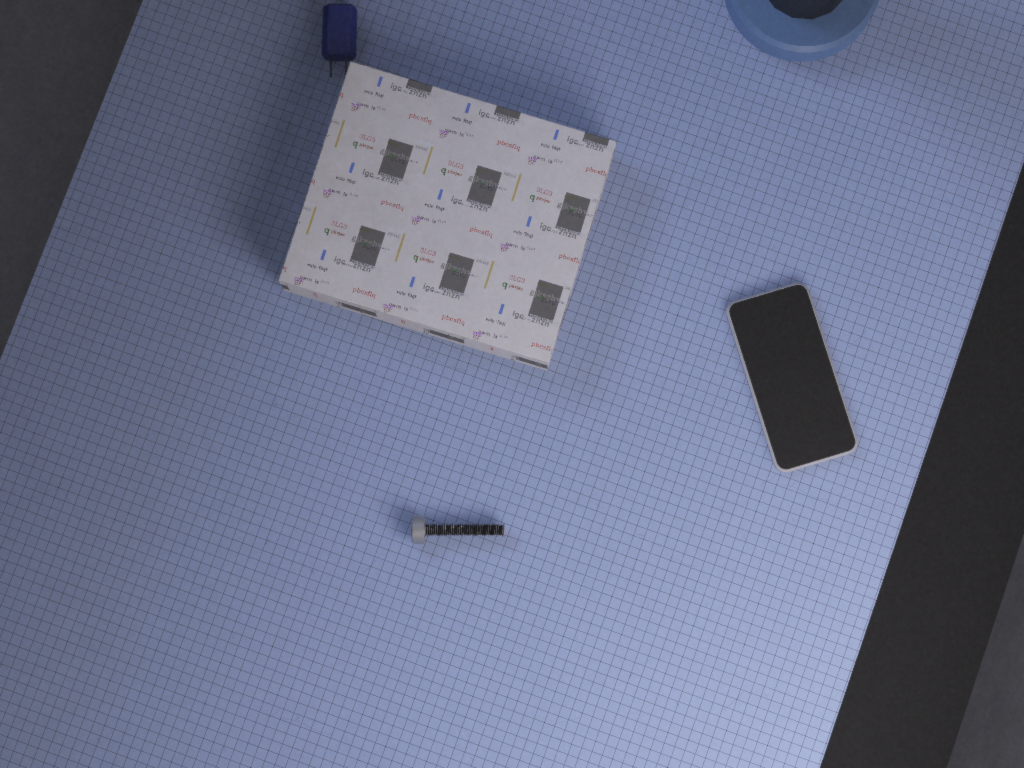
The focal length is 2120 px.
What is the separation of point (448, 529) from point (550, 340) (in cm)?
17.3

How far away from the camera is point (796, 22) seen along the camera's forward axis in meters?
1.736

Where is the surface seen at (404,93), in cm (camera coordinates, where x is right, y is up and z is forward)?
(-8.7, 23.5, 171.3)

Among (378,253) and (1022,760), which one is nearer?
(378,253)

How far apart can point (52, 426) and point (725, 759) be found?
23.92 inches

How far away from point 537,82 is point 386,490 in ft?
1.189

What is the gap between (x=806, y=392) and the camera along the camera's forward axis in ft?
5.652

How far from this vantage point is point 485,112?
5.614 feet

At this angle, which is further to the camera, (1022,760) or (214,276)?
(1022,760)

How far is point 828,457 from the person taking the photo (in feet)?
5.630

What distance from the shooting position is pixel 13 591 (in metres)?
1.709

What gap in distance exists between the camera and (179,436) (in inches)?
67.95

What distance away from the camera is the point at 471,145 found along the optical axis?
5.602ft

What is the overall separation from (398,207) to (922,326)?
44.0 cm

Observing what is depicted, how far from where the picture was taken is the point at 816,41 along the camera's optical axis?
5.689 feet

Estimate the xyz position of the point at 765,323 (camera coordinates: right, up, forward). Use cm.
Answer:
(20.7, 4.9, 173.0)

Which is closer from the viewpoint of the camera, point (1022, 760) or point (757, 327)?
point (757, 327)
